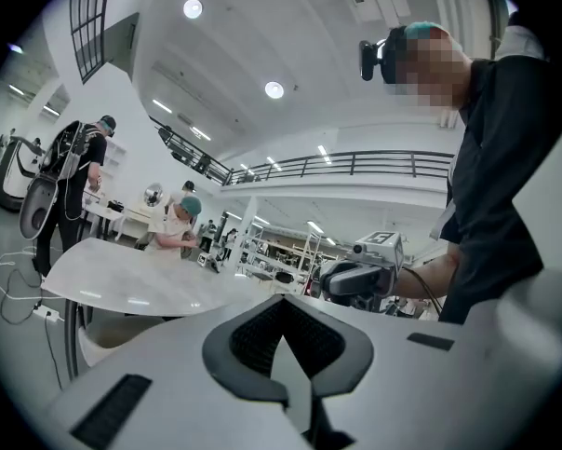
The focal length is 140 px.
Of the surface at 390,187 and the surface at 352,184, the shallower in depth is the surface at 390,187.
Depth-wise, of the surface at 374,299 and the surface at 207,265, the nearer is the surface at 374,299.
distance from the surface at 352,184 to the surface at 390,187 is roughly 2 feet
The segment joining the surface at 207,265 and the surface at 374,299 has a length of 4 feet.
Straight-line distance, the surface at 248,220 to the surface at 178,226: 9 feet.
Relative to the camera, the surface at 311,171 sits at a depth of 11 feet.
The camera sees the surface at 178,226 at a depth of 4 feet.
